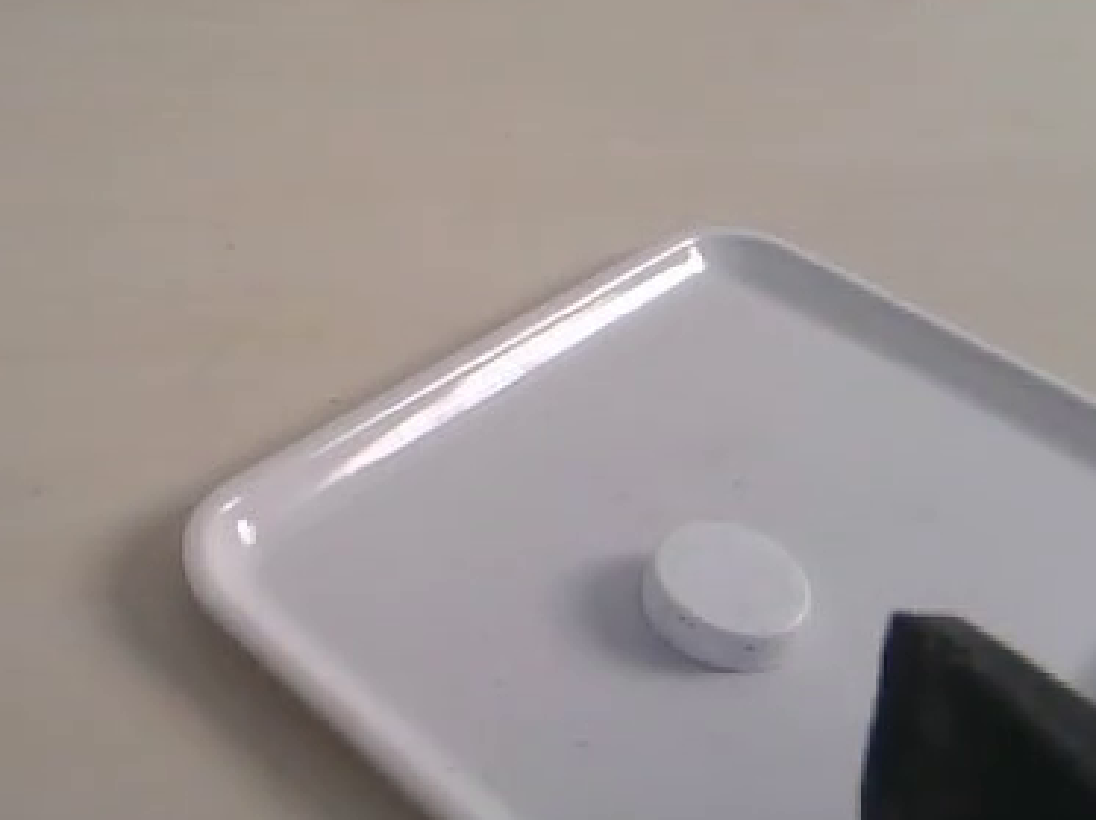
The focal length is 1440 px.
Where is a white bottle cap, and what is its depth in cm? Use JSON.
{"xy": [724, 595], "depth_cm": 35.7}
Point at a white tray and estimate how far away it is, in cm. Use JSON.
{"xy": [430, 565], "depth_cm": 37.5}
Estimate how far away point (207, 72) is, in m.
0.599
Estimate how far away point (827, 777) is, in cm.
33.1
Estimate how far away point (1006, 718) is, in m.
0.098
